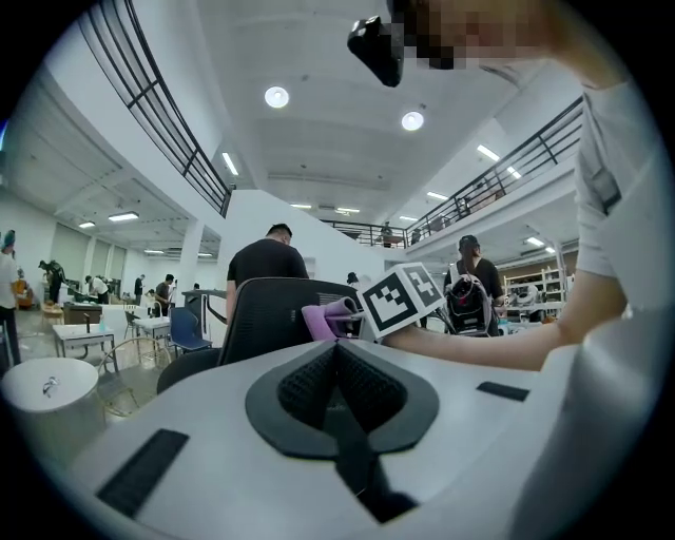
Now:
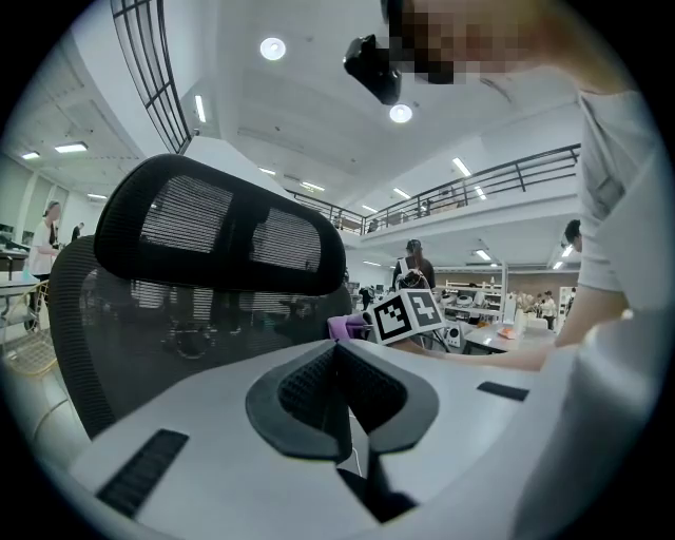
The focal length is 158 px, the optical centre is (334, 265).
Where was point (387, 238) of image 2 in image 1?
[433, 246]
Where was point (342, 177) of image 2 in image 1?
[373, 195]
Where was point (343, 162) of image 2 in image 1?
[371, 182]
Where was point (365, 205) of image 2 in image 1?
[403, 216]
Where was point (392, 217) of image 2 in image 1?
[434, 223]
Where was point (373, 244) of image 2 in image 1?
[420, 254]
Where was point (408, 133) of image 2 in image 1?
[426, 136]
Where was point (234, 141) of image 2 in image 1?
[268, 186]
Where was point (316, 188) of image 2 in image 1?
[352, 211]
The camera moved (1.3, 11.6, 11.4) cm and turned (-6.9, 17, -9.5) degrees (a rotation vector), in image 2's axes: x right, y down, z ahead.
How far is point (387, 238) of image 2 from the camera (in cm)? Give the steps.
Match in image 1: (433, 246)
Lens distortion: too large to triangulate
Estimated depth ≈ 459.8 cm
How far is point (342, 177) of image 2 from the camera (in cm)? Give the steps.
Match in image 1: (373, 195)
Lens distortion: small
Corrected for the turn = (373, 195) rotated by (6.9, -17, 9.5) degrees = (339, 178)
Parallax in x = 339 - 342 = -3 px, too small to triangulate
Estimated depth ≈ 652.7 cm
